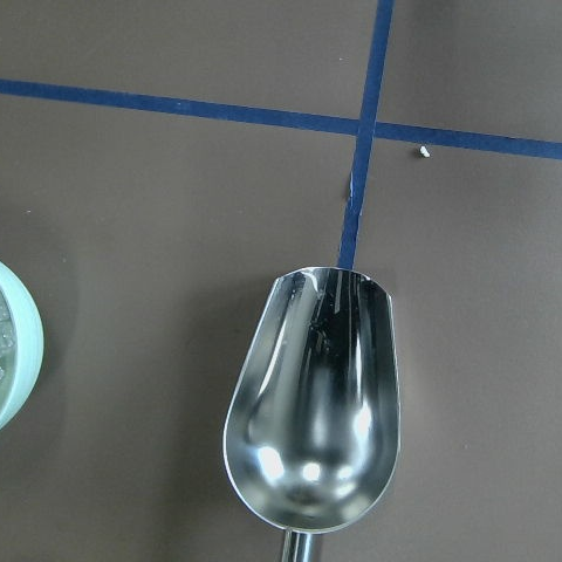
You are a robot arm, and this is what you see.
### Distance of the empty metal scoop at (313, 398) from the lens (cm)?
I'd say 31.3 cm.

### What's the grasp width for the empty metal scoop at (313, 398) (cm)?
Maybe 9.5 cm.

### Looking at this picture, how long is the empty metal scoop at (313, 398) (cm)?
Probably 14.9 cm.

